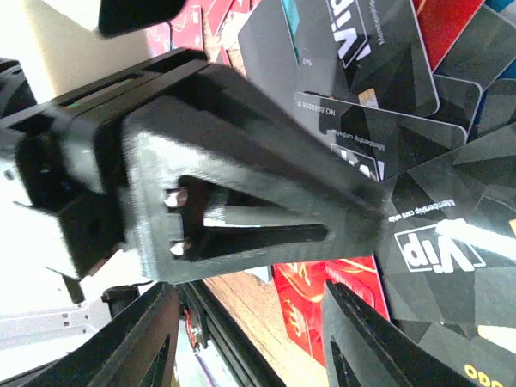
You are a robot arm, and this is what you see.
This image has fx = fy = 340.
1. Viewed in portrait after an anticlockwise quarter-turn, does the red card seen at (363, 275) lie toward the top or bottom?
Top.
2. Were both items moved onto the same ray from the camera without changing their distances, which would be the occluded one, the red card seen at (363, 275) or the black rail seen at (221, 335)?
The black rail.
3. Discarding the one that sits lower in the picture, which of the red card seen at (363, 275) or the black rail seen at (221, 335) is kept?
The red card.
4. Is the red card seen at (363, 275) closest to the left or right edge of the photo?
Right.
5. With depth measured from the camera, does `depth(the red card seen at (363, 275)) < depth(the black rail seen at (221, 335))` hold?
Yes.
